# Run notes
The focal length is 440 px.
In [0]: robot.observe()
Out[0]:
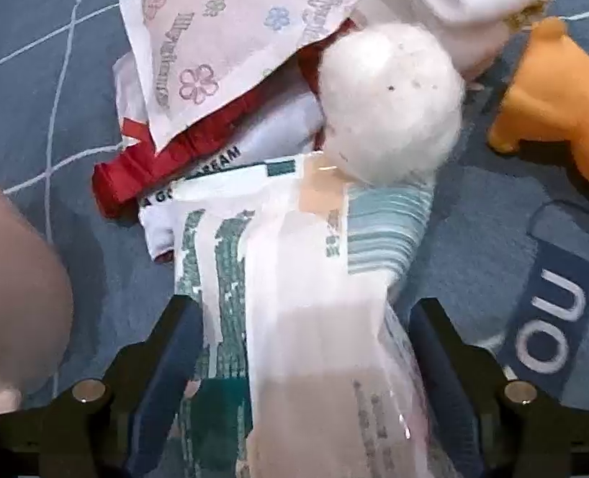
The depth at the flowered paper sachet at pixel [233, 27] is 129 mm.
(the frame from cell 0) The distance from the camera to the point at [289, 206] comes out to 124 mm.
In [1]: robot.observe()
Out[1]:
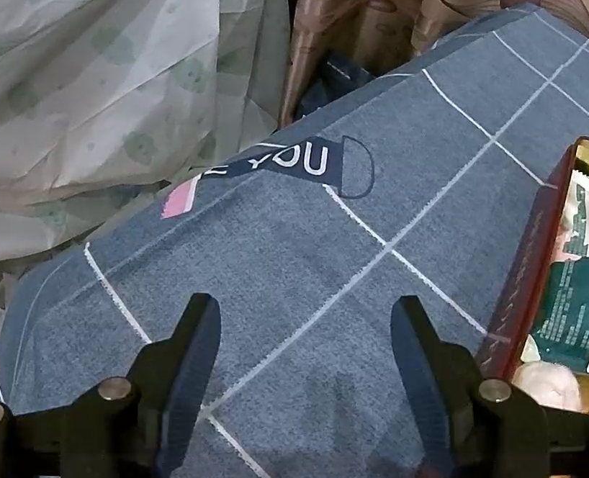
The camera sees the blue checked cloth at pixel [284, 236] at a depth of 228 mm.
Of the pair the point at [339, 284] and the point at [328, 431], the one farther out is the point at [339, 284].
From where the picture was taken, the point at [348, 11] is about 612 mm away.
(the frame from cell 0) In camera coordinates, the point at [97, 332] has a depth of 152 mm.
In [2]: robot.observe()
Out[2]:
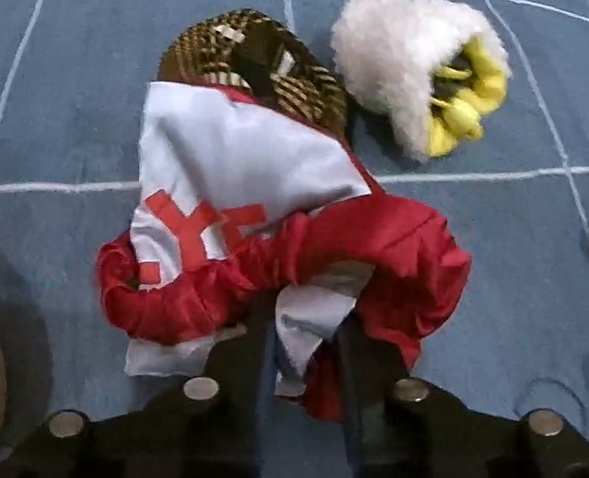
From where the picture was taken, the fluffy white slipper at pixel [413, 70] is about 134 mm away.
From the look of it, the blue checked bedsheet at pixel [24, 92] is 150 mm from the camera.
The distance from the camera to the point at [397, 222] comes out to 100 mm.
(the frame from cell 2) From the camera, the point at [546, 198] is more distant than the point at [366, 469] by 105 mm.
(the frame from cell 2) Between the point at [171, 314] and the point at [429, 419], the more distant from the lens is the point at [171, 314].
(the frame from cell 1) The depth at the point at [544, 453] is 60 mm.
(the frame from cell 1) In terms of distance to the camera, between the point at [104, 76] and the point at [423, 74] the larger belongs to the point at [104, 76].
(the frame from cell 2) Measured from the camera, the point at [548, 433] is 65 mm away.
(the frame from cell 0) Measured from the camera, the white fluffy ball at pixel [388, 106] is 100 mm away.
